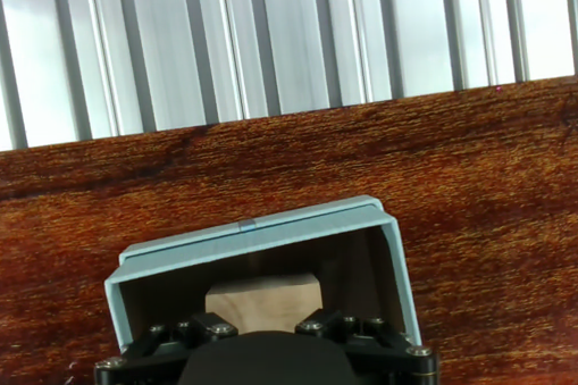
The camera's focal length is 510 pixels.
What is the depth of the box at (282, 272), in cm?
25.8
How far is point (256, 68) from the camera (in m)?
0.328
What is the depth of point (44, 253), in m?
0.329
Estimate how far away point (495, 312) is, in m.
0.342
